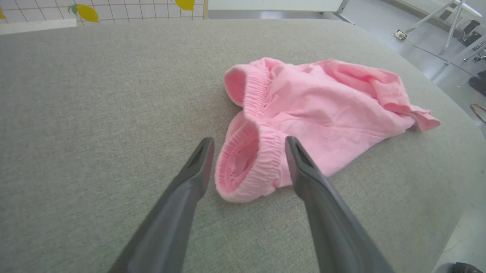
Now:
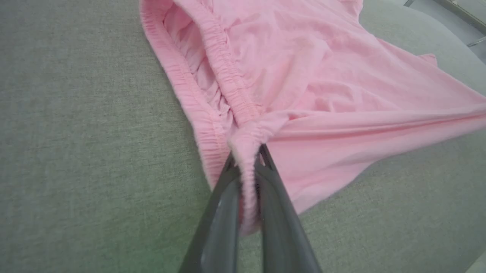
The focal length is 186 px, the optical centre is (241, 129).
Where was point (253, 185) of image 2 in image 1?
moved
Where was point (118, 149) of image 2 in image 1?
out of view
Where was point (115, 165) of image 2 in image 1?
out of view
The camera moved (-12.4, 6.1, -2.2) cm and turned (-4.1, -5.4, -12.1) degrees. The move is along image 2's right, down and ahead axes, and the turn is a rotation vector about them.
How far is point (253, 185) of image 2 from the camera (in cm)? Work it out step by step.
In image 1: it moved, so can't triangulate
Estimated depth ~ 7.7 cm
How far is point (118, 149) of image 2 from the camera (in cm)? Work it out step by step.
In image 1: out of view, so can't triangulate
Estimated depth ~ 11.0 cm
